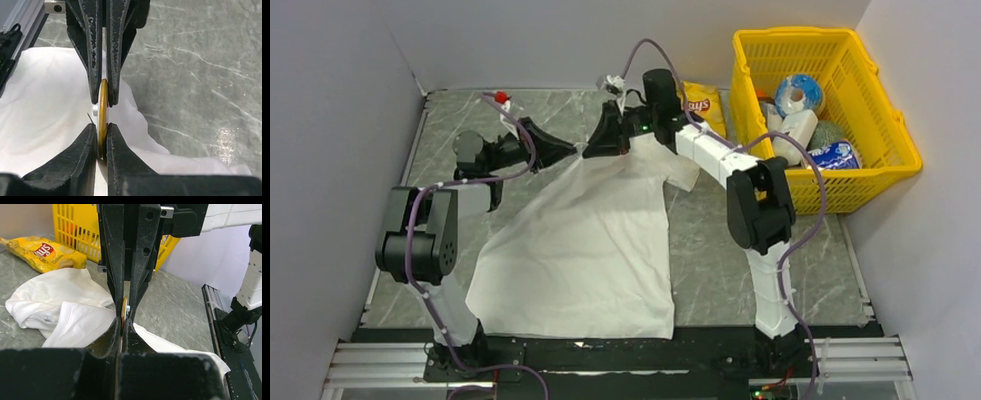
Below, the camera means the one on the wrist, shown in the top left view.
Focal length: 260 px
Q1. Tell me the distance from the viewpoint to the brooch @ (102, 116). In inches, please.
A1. 4.9 in

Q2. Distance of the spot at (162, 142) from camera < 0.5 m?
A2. yes

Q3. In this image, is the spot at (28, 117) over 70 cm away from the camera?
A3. no

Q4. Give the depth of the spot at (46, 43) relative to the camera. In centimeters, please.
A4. 53.3 cm

